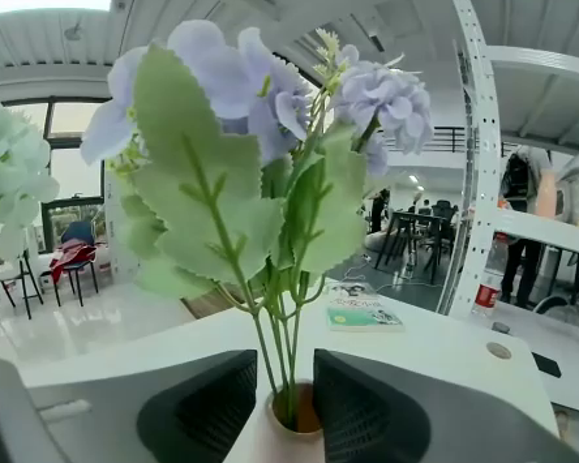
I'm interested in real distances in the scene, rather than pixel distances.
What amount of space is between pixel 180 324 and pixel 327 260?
1.81 metres

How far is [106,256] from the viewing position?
6.466 feet

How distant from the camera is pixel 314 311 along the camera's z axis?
409 millimetres

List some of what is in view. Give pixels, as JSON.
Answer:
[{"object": "small pink vase", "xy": [286, 458]}]

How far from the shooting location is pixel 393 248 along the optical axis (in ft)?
7.96

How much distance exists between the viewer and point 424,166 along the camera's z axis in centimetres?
500.0

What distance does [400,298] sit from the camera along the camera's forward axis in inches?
61.22

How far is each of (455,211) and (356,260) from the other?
2514 mm

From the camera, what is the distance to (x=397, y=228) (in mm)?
2317

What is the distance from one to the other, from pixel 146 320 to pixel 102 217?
176.7 cm

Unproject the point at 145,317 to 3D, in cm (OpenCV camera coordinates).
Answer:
(-132.1, 75.8, 144.6)

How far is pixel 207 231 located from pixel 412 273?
2.42m

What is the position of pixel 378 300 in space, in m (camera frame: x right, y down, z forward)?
(0.219, 0.164, 0.440)

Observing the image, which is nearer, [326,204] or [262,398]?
[326,204]

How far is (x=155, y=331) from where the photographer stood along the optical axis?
50.43 inches

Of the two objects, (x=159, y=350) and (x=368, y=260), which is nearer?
(x=159, y=350)

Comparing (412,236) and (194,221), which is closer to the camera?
(194,221)

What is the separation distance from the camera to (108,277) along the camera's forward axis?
2.00 metres
